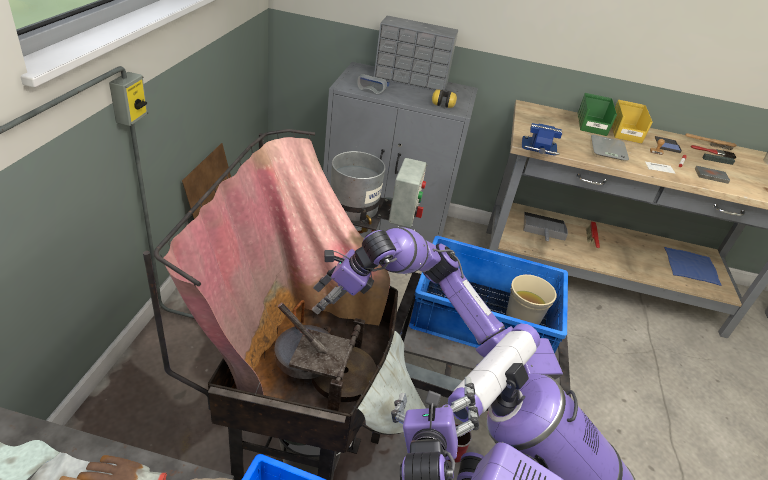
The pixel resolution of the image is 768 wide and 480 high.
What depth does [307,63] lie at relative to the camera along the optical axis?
3335mm

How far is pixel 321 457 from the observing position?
1.564 meters

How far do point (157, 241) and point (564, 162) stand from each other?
1.957 meters

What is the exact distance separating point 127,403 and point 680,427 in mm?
2452

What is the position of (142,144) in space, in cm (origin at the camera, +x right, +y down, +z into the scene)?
(-99.0, -39.1, 227.3)

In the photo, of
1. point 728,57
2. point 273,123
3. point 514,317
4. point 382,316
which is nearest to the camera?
point 382,316

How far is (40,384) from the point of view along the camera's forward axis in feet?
6.562

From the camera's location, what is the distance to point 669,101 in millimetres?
3003

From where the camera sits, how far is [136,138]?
2164 mm

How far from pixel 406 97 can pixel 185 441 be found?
193.7cm

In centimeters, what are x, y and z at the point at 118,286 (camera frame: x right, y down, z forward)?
(-112.4, 19.7, 234.8)

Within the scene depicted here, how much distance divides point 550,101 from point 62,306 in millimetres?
2606

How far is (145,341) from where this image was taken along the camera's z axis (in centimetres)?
255.7

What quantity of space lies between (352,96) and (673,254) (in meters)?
2.068

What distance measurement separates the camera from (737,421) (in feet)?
8.644

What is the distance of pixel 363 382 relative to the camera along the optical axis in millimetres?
1629

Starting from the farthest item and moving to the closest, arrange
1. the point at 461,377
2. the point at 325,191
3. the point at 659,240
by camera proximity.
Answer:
1. the point at 659,240
2. the point at 461,377
3. the point at 325,191

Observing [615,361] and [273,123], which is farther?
[273,123]

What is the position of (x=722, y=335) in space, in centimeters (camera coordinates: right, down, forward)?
(188.7, 53.2, 309.2)

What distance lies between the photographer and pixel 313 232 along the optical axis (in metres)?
1.722

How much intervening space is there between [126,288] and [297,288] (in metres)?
1.046

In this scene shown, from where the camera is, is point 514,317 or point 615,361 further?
point 615,361

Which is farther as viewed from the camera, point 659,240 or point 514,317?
point 659,240
